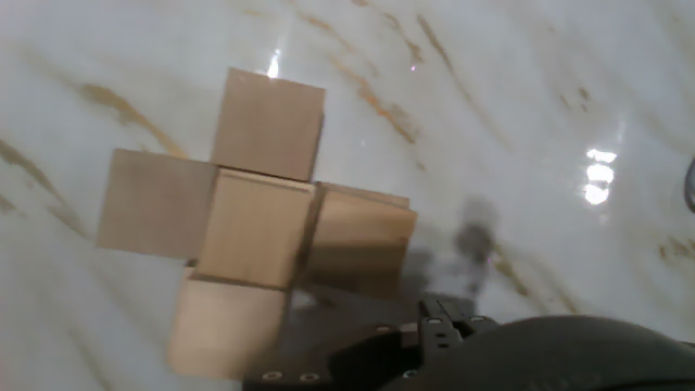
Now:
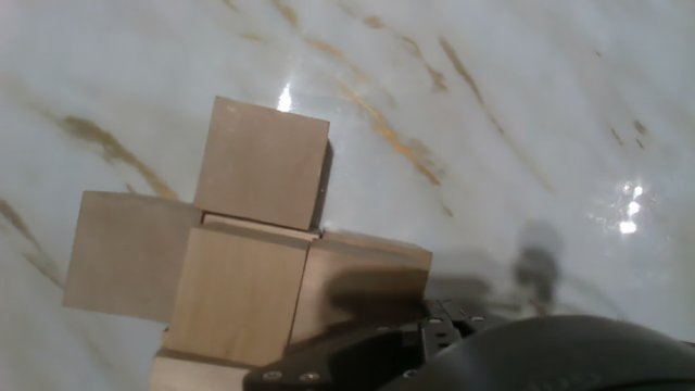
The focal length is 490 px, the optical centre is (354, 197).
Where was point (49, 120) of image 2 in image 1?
[67, 85]
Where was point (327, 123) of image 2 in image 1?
[324, 91]
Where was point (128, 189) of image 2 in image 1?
[142, 148]
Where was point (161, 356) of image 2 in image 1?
[191, 279]
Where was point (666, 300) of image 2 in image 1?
[603, 241]
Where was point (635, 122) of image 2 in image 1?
[581, 89]
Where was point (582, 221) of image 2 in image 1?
[535, 175]
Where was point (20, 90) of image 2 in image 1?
[39, 58]
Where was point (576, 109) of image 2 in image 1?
[532, 79]
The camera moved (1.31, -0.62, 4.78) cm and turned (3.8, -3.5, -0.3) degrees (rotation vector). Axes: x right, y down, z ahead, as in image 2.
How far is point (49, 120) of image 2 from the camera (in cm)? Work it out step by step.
Same point in image 1: (67, 85)
Lens distortion: small
Without the rotation = (67, 85) rotated by (-3.8, 3.5, 0.3) degrees = (110, 120)
Parallax in x = 110 - 49 = 61 px
Pixels from centre = 110 - 354 = -244 px
Depth = (focal length * move right - pixels from centre * move ahead) / parallax = (490 * 1.31 - (-244) * 4.78) / 61 = (641.9 - (-1166.32)) / 61 = 1808.22 / 61 = 29.6 cm
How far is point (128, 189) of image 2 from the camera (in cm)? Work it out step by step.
Same point in image 1: (142, 148)
Lens distortion: small
Without the rotation = (142, 148) rotated by (-3.8, 3.5, 0.3) degrees = (178, 180)
Parallax in x = 178 - 128 = 50 px
Pixels from centre = 178 - 354 = -176 px
Depth = (focal length * move right - pixels from centre * move ahead) / parallax = (490 * 1.31 - (-176) * 4.78) / 50 = (641.9 - (-841.28)) / 50 = 1483.18 / 50 = 29.7 cm
